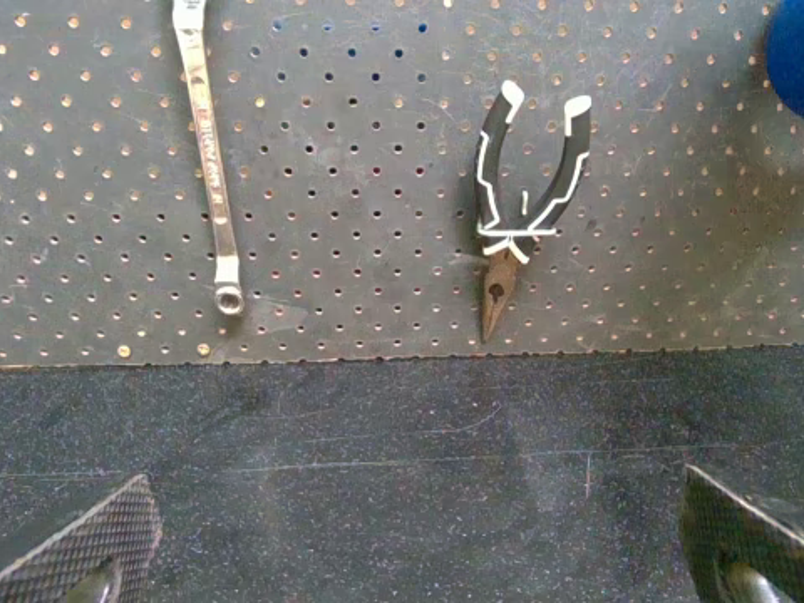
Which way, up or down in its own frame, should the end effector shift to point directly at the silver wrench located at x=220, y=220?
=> Down.
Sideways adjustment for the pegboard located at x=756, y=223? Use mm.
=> 214 mm to the right.
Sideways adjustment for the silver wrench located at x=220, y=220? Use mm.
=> 125 mm to the left.
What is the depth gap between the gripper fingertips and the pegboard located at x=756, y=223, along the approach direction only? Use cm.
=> 28.5 cm.
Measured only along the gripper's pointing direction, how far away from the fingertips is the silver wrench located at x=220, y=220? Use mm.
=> 233 mm.
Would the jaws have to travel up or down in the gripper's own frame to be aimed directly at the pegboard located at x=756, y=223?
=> Down.
